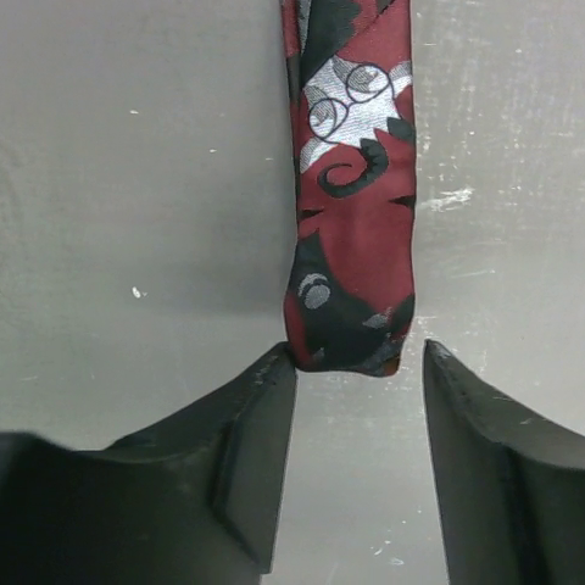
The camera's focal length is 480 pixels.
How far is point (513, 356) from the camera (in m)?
0.189
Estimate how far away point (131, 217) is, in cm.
16.8
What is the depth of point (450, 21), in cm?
15.0
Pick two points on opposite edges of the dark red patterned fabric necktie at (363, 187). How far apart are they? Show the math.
Physical span ≈ 3.4 cm
Opposite edges: (296, 188), (415, 187)
Apparent span = √((415 − 296)² + (188 − 187)²) = 119 px
